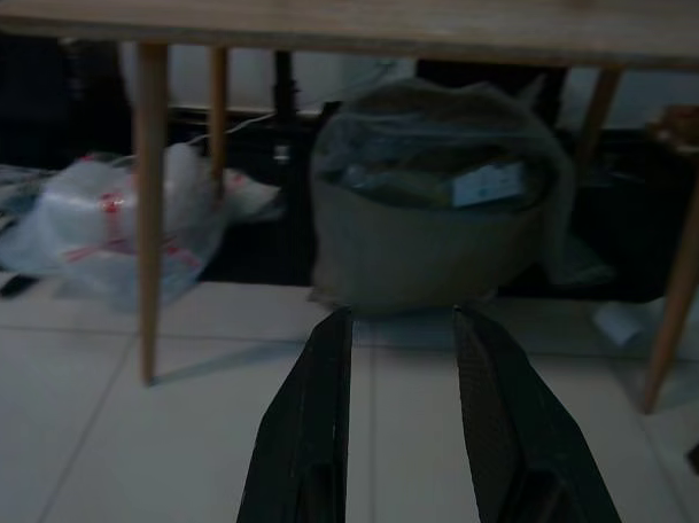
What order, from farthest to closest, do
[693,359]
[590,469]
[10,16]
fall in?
[693,359] → [10,16] → [590,469]

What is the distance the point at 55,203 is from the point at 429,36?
0.88 metres

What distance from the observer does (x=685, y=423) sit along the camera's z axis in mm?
865

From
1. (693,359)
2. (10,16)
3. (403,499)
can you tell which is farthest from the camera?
(693,359)

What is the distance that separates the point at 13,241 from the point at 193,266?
372 millimetres

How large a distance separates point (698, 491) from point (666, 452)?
6.8 cm

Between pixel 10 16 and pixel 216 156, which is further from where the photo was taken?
pixel 216 156

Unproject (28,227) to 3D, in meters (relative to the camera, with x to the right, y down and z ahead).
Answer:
(-0.700, -0.074, 1.002)

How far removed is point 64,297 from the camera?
1.07 meters

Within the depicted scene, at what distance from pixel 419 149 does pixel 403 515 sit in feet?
2.03

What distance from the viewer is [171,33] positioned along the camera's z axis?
507mm

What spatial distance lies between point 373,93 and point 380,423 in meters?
0.67

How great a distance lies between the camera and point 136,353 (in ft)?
3.12

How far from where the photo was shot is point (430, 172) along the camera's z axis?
0.81 m

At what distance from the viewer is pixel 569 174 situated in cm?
90.6

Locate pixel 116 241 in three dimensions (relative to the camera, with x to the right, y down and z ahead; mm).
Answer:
(-518, -45, 1024)

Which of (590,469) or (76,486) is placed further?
(76,486)

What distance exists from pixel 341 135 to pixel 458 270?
34.6cm

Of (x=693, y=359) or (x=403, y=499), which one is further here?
(x=693, y=359)

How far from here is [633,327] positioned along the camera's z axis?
0.98 m

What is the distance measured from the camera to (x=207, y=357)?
3.118 feet

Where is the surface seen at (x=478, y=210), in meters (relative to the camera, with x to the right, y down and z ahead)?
(0.225, -0.090, 0.809)

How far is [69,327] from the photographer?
3.276 feet
